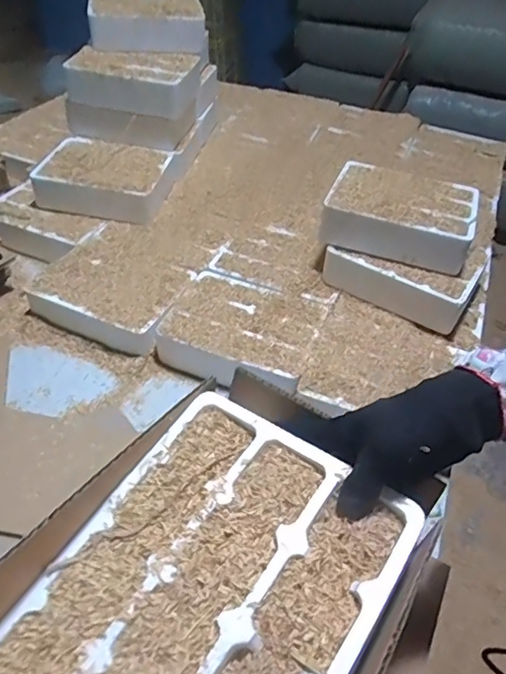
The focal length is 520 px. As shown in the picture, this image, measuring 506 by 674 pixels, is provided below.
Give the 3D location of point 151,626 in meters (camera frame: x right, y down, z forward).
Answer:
(-0.059, 0.169, 0.303)

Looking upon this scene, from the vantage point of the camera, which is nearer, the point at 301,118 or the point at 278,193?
the point at 278,193

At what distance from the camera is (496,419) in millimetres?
329

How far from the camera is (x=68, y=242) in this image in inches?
38.14

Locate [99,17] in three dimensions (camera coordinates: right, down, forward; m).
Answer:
(-0.306, -0.635, 1.034)

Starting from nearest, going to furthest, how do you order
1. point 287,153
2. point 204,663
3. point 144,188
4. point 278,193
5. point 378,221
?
1. point 204,663
2. point 378,221
3. point 144,188
4. point 278,193
5. point 287,153

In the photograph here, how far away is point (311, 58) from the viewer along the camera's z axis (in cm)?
261.7

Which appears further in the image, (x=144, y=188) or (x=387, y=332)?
(x=144, y=188)

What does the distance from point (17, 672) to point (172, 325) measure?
0.568 m

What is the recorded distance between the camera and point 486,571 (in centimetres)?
138.8

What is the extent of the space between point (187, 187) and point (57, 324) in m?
0.419

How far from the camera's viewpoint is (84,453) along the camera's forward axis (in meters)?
0.708

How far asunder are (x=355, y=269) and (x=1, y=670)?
0.714 metres

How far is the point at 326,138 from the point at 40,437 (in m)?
1.044

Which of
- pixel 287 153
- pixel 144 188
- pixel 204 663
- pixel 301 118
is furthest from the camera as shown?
pixel 301 118

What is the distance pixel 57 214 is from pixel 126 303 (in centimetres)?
31.1

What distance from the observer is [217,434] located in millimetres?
382

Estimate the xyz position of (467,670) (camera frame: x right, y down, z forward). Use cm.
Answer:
(50.1, 78.2, 121.7)

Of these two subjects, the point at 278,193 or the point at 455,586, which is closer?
the point at 278,193

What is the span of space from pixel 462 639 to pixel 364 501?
119.5 centimetres

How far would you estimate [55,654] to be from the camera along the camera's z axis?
0.983 ft

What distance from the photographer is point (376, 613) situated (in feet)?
0.981

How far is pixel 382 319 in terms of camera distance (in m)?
0.872
